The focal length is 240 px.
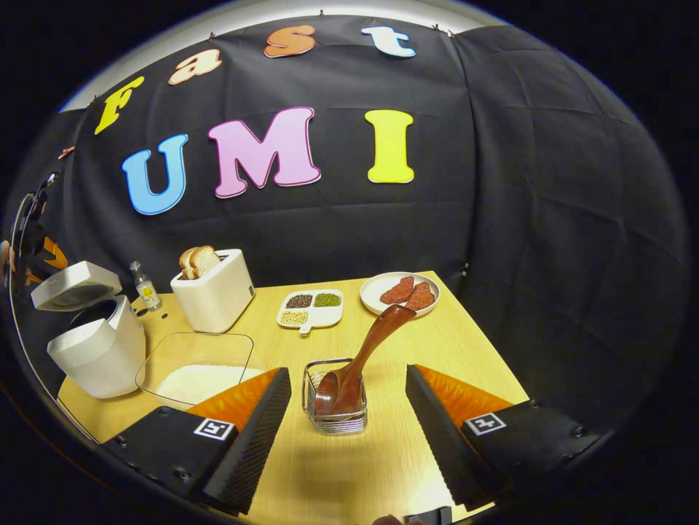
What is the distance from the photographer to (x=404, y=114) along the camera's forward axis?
2.053ft

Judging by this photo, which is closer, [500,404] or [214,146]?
[500,404]

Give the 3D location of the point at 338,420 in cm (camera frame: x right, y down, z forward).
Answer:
(-1.1, 21.6, 22.3)

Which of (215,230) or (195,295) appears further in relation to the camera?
(215,230)

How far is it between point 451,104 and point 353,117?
1.307ft

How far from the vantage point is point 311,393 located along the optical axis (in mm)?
270

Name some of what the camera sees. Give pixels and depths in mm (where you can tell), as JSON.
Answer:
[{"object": "white toaster", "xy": [214, 292], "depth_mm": 463}, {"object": "small glass bottle", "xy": [145, 286]}, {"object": "white rice cooker", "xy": [97, 345]}, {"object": "wire chopstick holder", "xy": [334, 407]}, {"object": "wooden table", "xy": [351, 474]}, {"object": "brown wooden spoon", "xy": [373, 343], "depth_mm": 246}]

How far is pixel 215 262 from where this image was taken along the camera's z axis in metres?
0.521

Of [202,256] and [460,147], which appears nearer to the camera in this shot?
[202,256]

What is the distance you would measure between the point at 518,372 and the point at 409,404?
69.9 centimetres

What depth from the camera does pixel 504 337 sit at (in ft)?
2.353

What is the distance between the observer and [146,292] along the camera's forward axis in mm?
535

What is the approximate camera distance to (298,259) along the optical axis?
0.780 metres

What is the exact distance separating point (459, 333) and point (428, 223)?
50.0cm

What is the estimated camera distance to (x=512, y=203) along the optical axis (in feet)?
2.065

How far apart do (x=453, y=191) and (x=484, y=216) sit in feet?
0.516

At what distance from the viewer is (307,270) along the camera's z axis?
2.625 feet

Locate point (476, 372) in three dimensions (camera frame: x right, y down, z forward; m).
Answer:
(0.221, 0.214, 0.318)
